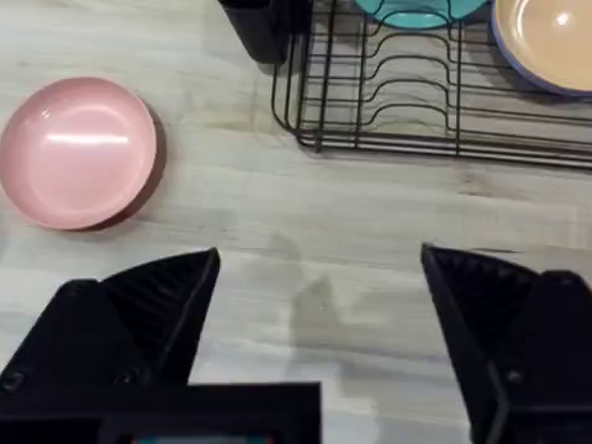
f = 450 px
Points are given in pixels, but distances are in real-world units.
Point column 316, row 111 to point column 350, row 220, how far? It's about 0.132 m.
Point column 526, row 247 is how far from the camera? The camera is 0.469 m from point column 526, row 247.
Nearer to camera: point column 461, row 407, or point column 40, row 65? Point column 461, row 407 is nearer the lens.
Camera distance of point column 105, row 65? Estimated at 0.543 m.
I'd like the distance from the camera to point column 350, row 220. The camera is 0.488 m from point column 350, row 220.
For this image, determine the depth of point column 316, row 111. Approximately 0.514 m.
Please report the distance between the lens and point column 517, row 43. Somewhere near 0.474 m.
